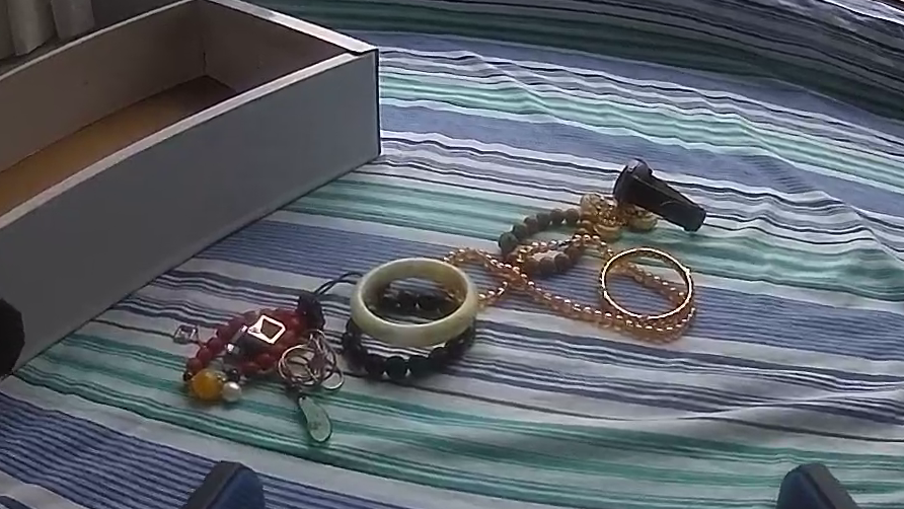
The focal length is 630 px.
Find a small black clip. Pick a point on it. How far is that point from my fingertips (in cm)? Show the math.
Where the fingertips would meet: at (526, 451), depth ≈ 12.9 cm
Small black clip: at (659, 193), depth ≈ 46.8 cm
Ahead = object depth - fingertip depth = 46.8 - 12.9 = 33.9 cm
Right of the fingertips ≈ 10.5 cm
Down from the fingertips ≈ -10.3 cm
Distance = √(ahead² + right² + down²) = √(33.9² + 10.5² + (-10.3)²) = 37.0 cm
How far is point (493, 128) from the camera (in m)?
0.58
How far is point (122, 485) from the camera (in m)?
0.27
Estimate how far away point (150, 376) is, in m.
0.33
